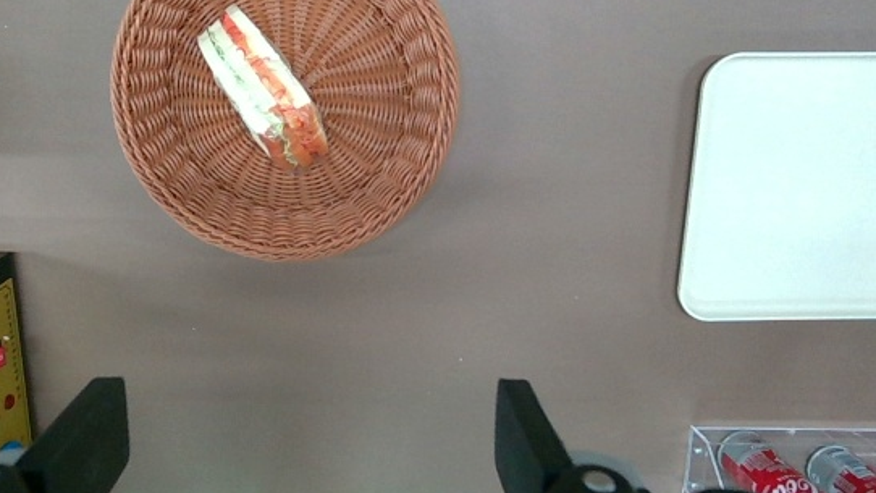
Give the vertical distance between the gripper's pointing direction and the shallow reddish-brown basket at pixel (353, 18) in the hand-mounted camera view. Up: 13.5 centimetres
How far must the end effector move forward until its tips are level with the shallow reddish-brown basket at pixel (353, 18)? 41.9 centimetres
Estimate how far the shallow reddish-brown basket at pixel (353, 18) sits to the left or right of the gripper tips. Right: 0.6 centimetres
